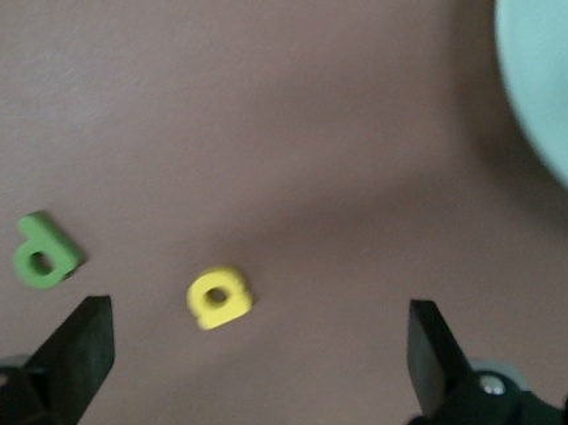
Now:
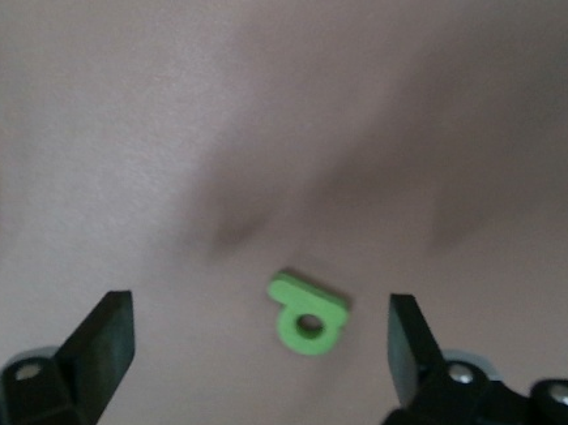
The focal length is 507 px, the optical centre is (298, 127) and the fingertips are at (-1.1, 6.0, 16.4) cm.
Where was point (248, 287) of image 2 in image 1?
out of view
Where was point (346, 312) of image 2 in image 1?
[75, 262]
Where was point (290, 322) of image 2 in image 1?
[25, 255]
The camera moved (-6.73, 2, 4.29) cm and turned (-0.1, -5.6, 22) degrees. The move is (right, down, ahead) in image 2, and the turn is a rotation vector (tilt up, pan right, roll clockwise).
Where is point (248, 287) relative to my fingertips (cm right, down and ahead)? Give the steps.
Match in image 1: out of view, so can't triangulate
Depth by eye ≈ 20.0 cm
Right of the camera = (x − centre x) × depth ÷ focal length = (248 − 298) × 20.0 ÷ 507 = -2.0 cm
Down from the camera = (y − centre y) × depth ÷ focal length = (287 − 127) × 20.0 ÷ 507 = 6.3 cm
From the fingertips = (right, down, depth) − fingertips = (-2.0, 6.3, 20.0) − (-1.1, 6.0, 16.4) = (-0.9, 0.3, 3.6) cm
Between the fingers? no
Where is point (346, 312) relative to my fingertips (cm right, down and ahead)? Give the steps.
Match in image 1: (75, 262)
Lens distortion: small
With the camera's turn undone = (75, 262) rotated by (0.1, 5.6, -22) degrees = (194, 319)
Parallax in x = 194 − 346 = -152 px
Pixels from centre = 194 − 298 = -104 px
Depth = (focal length × move right − pixels from centre × move ahead) ÷ parallax = (507 × (-6.73) − (-104) × 4.29) ÷ (-152) = (-3412.11 − (-446.16)) ÷ (-152) = -2965.95 ÷ (-152) = 19.5 cm
Right of the camera = (x − centre x) × depth ÷ focal length = (346 − 298) × 19.5 ÷ 507 = 1.8 cm
Down from the camera = (y − centre y) × depth ÷ focal length = (312 − 127) × 19.5 ÷ 507 = 7.1 cm
From the fingertips = (right, down, depth) − fingertips = (1.8, 7.1, 19.5) − (-1.1, 6.0, 16.4) = (2.9, 1.1, 3.1) cm
Between the fingers? no
